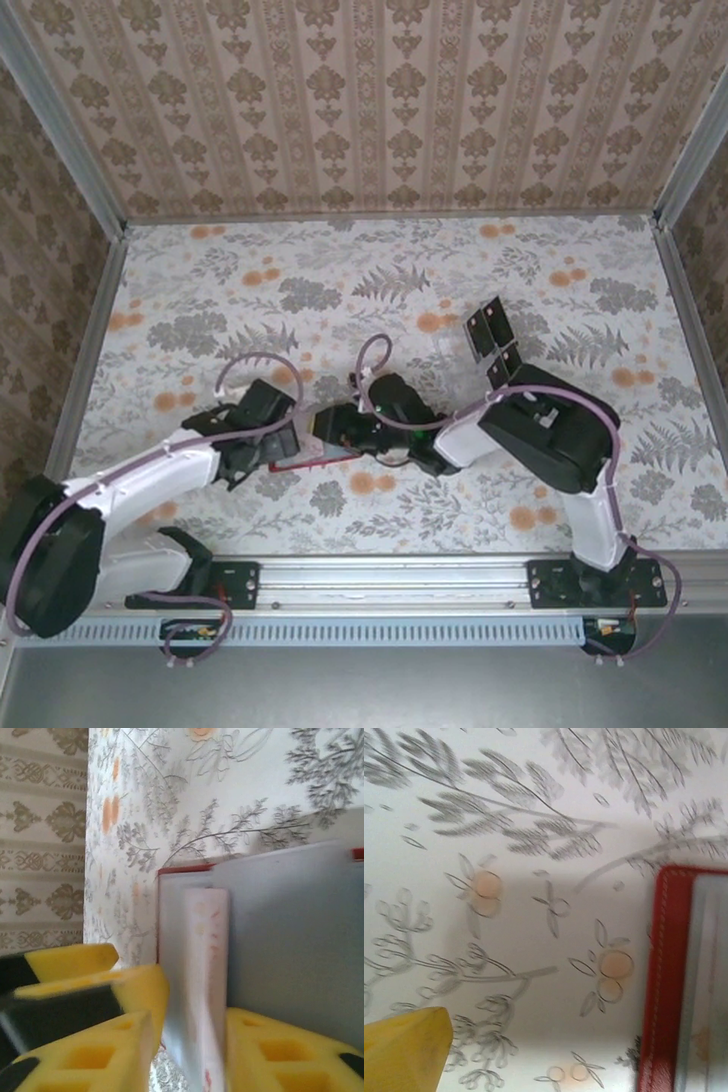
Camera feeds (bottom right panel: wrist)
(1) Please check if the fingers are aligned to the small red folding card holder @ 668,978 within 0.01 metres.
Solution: no
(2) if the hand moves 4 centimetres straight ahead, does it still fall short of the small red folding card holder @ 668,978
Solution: no
